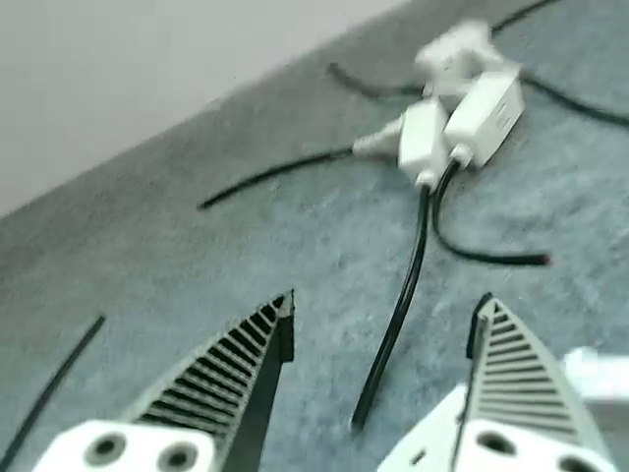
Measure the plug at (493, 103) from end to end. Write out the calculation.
True span ≈ 6.2 cm
Edge pixels: (456, 158), (516, 72)
Apparent span = √((516 - 456)² + (158 - 72)²) = 105 px
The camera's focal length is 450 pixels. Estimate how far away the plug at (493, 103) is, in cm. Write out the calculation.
Distance from the camera = focal length × true span / apparent span = 450 × 6.2 / 105 = 26.6 cm
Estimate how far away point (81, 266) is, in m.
0.358
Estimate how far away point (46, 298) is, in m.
0.348
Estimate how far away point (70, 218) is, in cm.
41.6
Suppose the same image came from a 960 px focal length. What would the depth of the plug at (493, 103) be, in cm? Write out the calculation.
Distance from the camera = focal length × true span / apparent span = 960 × 6.2 / 105 = 56.7 cm
